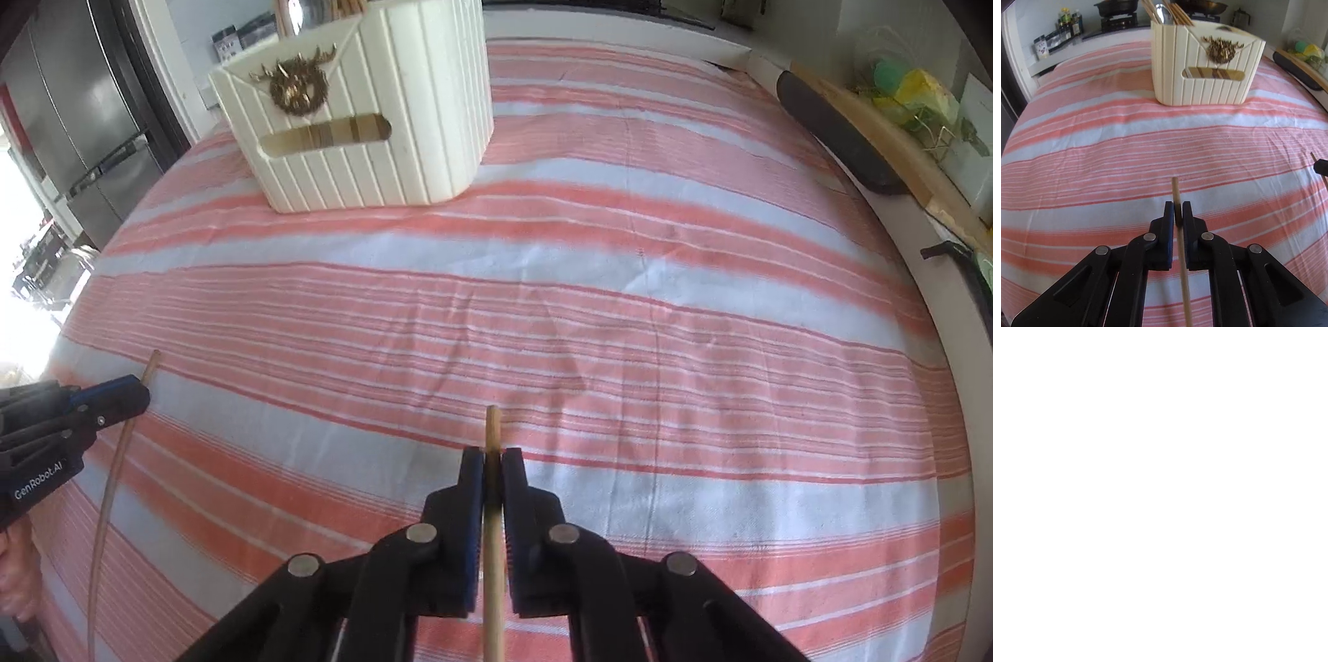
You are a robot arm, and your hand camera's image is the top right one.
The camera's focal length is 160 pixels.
Operator: depth of the wooden chopstick located at (x=1176, y=191)
(in cm) No need to be exact. Answer in a sentence.
Robot: The z-distance from the camera to the wooden chopstick located at (x=1176, y=191) is 13 cm.
Operator: How far off is the spot at (x=1253, y=83) from whoever took this picture? (in cm) No need to be exact. Answer in a sentence.
Robot: The estimated depth of the spot at (x=1253, y=83) from the camera is 27 cm.
Operator: What's the z-distance of the striped cloth located at (x=1102, y=150) from the camera? (in cm) No need to be exact. Answer in a sentence.
Robot: In this image, the depth of the striped cloth located at (x=1102, y=150) is roughly 18 cm.
Operator: What depth does the camera see the spot at (x=1063, y=170) at? (in cm) No need to be exact. Answer in a sentence.
Robot: The estimated depth of the spot at (x=1063, y=170) from the camera is 17 cm.
Operator: Find the depth of the spot at (x=1177, y=290). (in cm) No need to be exact. Answer in a sentence.
Robot: The estimated depth of the spot at (x=1177, y=290) from the camera is 10 cm.
